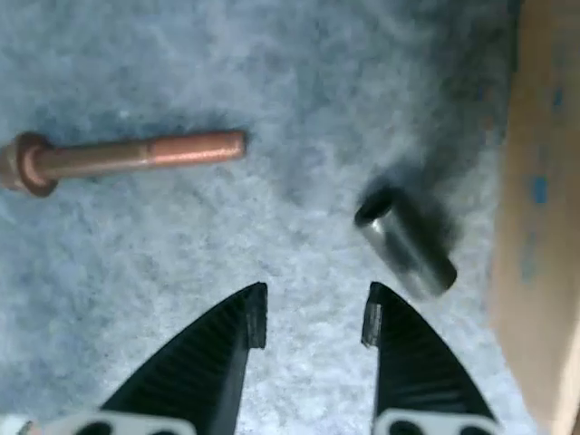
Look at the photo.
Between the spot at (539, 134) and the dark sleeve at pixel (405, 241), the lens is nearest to the spot at (539, 134).
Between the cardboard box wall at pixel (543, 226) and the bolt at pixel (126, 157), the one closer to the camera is the cardboard box wall.
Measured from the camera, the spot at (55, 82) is 13.0cm away.
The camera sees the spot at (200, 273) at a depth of 15.3cm.
